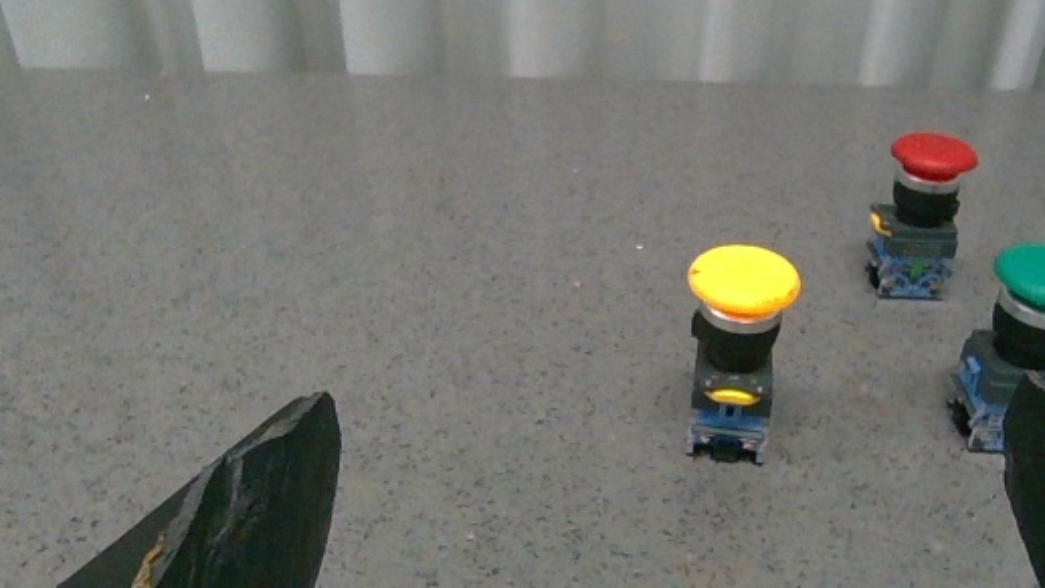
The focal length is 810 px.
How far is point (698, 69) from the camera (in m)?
0.695
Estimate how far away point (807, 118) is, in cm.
62.5
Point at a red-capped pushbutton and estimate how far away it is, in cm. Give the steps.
Location: (936, 158)
Endpoints: (894, 156), (977, 156)
Size in the image = 977 − 894 = 83 px
True size ≈ 3.6 cm
Depth = focal length × true size / size in the image = 810 × 3.6 / 83 = 35.1 cm
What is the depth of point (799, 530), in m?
0.276
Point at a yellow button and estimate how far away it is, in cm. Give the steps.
Location: (738, 279)
Endpoints: (688, 281), (801, 281)
Size in the image = 801 − 688 = 113 px
True size ≈ 3.9 cm
Depth = focal length × true size / size in the image = 810 × 3.9 / 113 = 28.0 cm
